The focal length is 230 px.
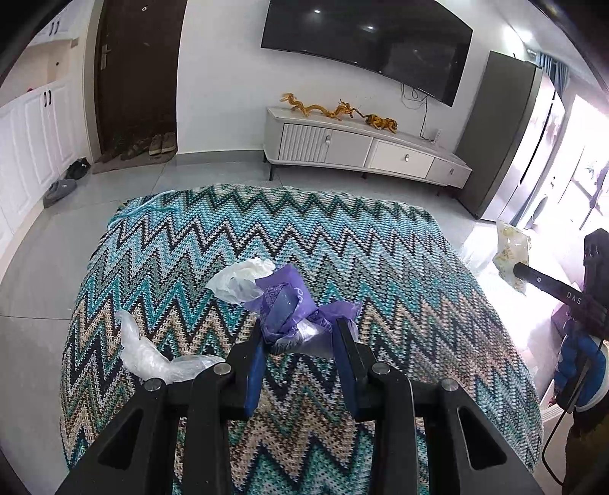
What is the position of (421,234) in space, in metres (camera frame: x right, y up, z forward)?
(0.220, 0.057, 0.386)

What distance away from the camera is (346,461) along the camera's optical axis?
142 millimetres

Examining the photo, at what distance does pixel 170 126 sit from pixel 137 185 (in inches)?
31.80

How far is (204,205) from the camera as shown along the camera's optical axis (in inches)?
12.80

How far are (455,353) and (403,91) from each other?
184.2 centimetres

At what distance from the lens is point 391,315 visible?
256mm

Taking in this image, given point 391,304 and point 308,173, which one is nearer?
point 391,304

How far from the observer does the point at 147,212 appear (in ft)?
0.964

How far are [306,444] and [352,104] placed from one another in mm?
1744

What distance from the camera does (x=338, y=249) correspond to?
0.315 metres

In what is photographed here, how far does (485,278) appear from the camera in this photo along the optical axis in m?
1.135

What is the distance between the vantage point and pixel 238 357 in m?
0.085

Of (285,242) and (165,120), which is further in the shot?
(165,120)

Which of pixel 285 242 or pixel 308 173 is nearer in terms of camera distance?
pixel 285 242

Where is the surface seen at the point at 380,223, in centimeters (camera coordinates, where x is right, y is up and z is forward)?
(13.4, 7.0, 37.3)

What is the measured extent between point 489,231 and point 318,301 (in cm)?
223.0

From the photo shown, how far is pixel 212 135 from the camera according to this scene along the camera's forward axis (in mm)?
1285

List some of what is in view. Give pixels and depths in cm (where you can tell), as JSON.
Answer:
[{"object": "purple bag", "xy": [293, 304], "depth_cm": 11.1}, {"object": "clear plastic bag", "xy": [152, 354]}, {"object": "white crumple", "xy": [239, 278], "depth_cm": 22.1}]
